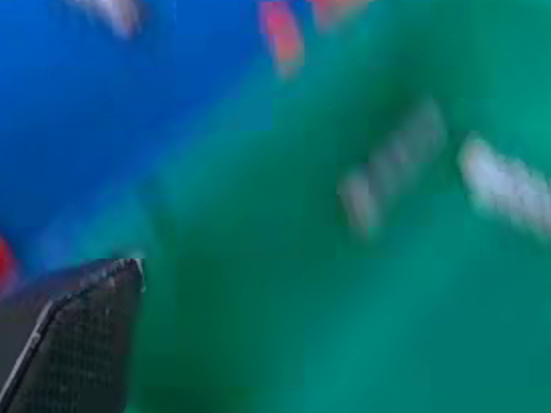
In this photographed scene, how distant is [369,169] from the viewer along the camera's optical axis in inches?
10.05

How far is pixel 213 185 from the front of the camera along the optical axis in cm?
19.3

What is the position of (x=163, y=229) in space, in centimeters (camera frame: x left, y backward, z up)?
(2.6, -18.4, -0.5)

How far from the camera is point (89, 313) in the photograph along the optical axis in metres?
0.082

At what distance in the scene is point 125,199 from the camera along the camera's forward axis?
18.0 centimetres

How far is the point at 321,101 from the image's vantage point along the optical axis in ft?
0.704

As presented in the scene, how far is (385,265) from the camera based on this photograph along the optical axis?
0.253 metres

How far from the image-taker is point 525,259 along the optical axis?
0.253m

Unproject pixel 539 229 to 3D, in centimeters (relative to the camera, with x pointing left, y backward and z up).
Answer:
(-8.7, -25.9, -0.8)

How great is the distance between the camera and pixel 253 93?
0.646 ft

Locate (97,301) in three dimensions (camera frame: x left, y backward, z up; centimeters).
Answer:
(1.9, -8.4, -1.0)

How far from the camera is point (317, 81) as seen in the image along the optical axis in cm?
20.8
